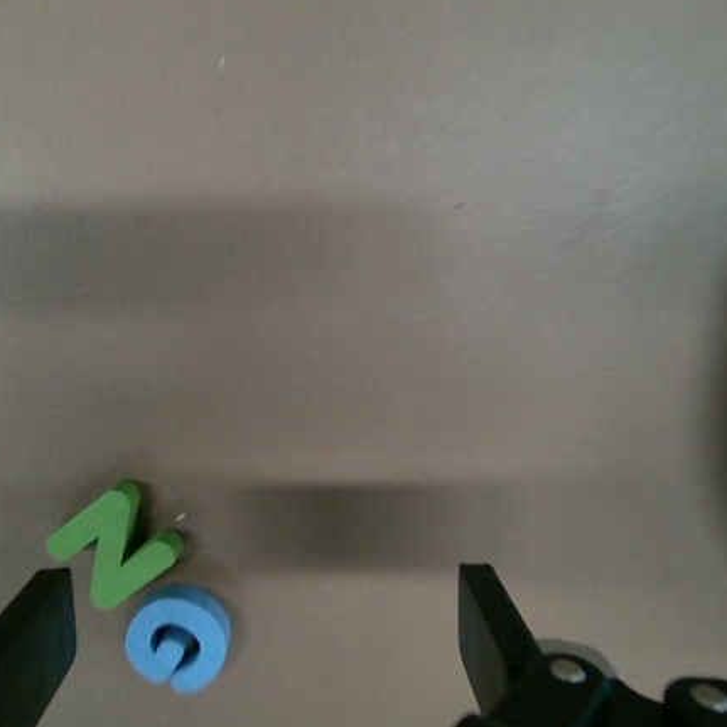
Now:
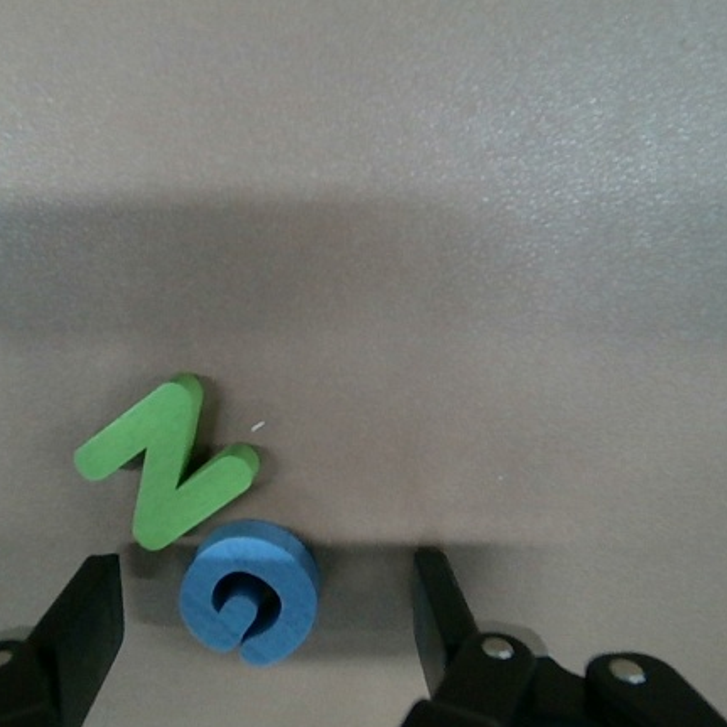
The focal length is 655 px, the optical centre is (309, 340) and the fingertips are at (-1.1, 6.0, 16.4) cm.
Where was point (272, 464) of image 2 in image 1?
[193, 543]
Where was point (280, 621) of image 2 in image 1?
[200, 659]
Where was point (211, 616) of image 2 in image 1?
[150, 655]
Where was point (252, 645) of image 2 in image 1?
[180, 676]
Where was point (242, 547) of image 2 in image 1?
[170, 606]
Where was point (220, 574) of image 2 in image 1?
[154, 625]
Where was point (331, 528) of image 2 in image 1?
[238, 589]
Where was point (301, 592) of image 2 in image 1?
[215, 637]
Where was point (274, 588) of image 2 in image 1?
[195, 635]
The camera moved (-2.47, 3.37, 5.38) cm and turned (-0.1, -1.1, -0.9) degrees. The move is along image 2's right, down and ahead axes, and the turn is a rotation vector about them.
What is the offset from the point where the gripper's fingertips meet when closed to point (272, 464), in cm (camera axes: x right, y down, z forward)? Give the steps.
Match in image 1: (193, 543)
Lens distortion: small
With the camera's turn undone = (193, 543) rotated by (0.1, 1.1, 0.9) degrees = (203, 539)
Shift in y = 539 - 464 = 75 px
Pixels from centre = 539 - 340 = 199 px
Depth = (focal length * move down - pixels from centre * move ahead) / shift = (655 * 3.37 - 199 * 5.38) / 75 = (2207.35 - 1070.62) / 75 = 1136.73 / 75 = 15.2 cm
Right of the camera = (x - centre x) * depth / focal length = (272 - 309) * 15.2 / 655 = -0.9 cm
Down from the camera = (y - centre y) * depth / focal length = (464 - 340) * 15.2 / 655 = 2.9 cm
From the fingertips = (right, down, depth) - fingertips = (-0.9, 2.9, 15.2) - (-1.1, 6.0, 16.4) = (0.2, -3.1, -1.2) cm
Between the fingers? no
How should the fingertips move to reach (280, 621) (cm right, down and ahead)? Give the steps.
Match in image 1: (200, 659)
Lens distortion: small
With the camera's turn undone = (200, 659) rotated by (0.1, 1.1, 0.9) degrees = (208, 655)
Shift in x = 208 - 280 = -72 px
Pixels from centre = 208 - 309 = -101 px
Depth = (focal length * move right - pixels from centre * move ahead) / shift = (655 * (-2.47) - (-101) * 5.38) / (-72) = (-1617.85 - (-543.38)) / (-72) = -1074.47 / (-72) = 14.9 cm
Right of the camera = (x - centre x) * depth / focal length = (280 - 309) * 14.9 / 655 = -0.7 cm
Down from the camera = (y - centre y) * depth / focal length = (621 - 340) * 14.9 / 655 = 6.4 cm
From the fingertips = (right, down, depth) - fingertips = (-0.7, 6.4, 14.9) - (-1.1, 6.0, 16.4) = (0.4, 0.4, -1.5) cm
Between the fingers? yes
